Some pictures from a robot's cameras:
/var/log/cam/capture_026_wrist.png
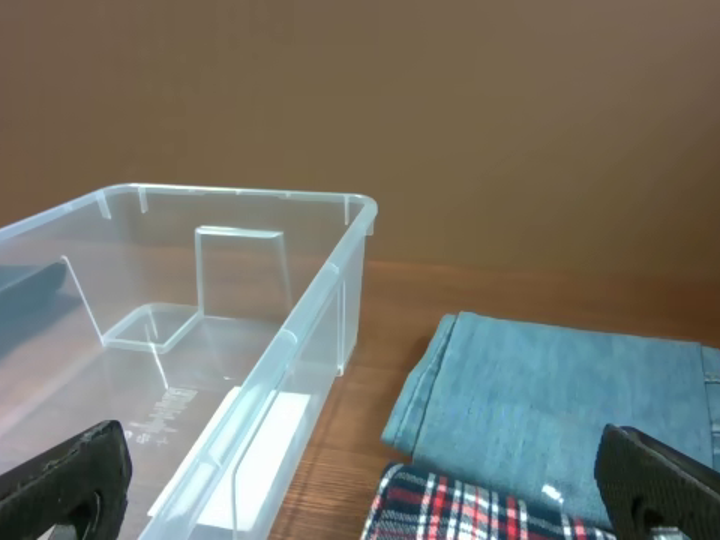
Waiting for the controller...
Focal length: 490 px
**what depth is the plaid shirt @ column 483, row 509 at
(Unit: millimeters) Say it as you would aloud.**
Two hundred forty-two millimetres

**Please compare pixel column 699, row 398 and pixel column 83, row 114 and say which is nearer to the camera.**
Pixel column 699, row 398

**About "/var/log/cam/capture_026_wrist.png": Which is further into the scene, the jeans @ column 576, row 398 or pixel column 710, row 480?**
The jeans @ column 576, row 398

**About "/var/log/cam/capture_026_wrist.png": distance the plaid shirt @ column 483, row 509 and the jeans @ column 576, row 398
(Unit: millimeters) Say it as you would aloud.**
One hundred twenty-five millimetres

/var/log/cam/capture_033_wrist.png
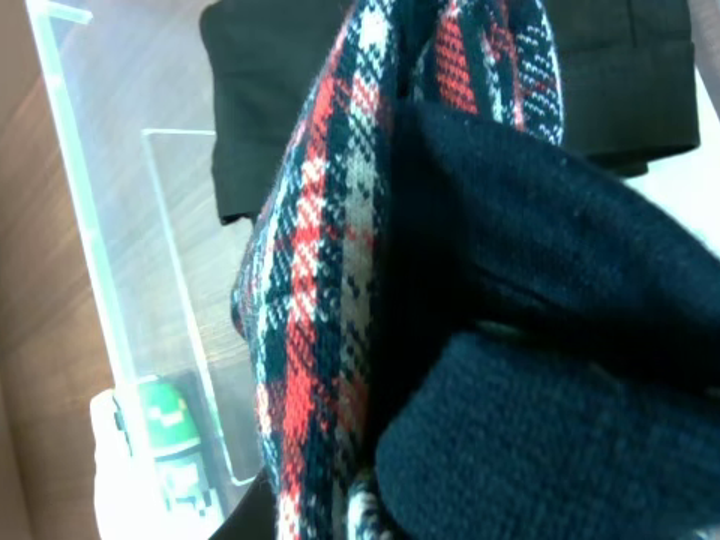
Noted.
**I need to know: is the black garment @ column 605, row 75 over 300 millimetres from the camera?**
No

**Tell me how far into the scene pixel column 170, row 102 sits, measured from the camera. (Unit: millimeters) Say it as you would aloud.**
Two hundred seventy-two millimetres

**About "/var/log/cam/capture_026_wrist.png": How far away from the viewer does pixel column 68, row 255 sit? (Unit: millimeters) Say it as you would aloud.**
Four hundred twenty-seven millimetres

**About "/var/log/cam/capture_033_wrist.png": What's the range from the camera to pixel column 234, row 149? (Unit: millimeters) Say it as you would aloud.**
Two hundred forty-three millimetres

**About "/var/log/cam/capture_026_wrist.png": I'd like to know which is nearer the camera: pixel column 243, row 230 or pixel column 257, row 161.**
Pixel column 243, row 230

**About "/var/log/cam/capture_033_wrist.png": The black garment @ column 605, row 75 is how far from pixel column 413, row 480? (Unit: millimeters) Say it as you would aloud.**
One hundred sixty-three millimetres

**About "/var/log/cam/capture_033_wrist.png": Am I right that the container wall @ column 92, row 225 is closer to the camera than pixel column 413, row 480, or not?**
No

